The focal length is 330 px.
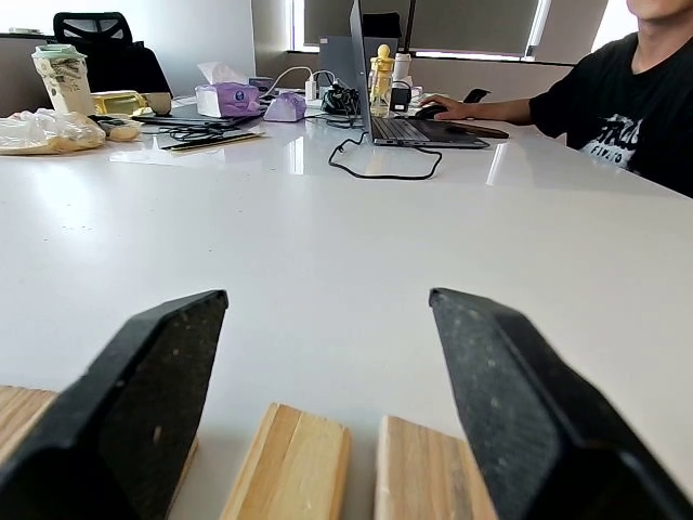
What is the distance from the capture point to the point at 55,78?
58.5 centimetres

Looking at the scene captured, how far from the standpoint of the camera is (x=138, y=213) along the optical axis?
327 millimetres

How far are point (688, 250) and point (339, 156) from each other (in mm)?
458

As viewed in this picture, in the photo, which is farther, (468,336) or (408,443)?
(408,443)

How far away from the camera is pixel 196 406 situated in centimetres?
8.2

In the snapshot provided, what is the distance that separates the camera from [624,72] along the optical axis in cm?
73.8

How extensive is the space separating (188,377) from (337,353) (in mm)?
111

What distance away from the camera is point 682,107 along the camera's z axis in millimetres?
625

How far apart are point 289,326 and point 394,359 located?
65mm

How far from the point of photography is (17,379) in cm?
15.7

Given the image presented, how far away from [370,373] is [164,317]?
0.120 m

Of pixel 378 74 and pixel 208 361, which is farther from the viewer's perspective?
pixel 378 74

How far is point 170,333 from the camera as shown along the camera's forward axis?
7.0cm

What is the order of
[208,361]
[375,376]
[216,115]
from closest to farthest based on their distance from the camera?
1. [208,361]
2. [375,376]
3. [216,115]

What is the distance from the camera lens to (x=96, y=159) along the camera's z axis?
0.486 m

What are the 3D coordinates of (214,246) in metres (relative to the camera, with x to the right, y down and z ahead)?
(-0.107, -0.027, 0.279)

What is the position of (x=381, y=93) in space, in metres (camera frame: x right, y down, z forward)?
(0.121, -0.549, 0.979)

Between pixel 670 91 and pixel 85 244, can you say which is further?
pixel 670 91

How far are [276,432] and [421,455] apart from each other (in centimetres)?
5.1

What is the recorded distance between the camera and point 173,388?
7.0 centimetres

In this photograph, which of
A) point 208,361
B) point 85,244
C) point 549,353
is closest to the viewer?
point 549,353

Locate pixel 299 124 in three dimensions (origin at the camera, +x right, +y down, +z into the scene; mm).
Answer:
(-105, -390, 831)

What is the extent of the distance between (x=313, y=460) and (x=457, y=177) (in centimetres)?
47.2
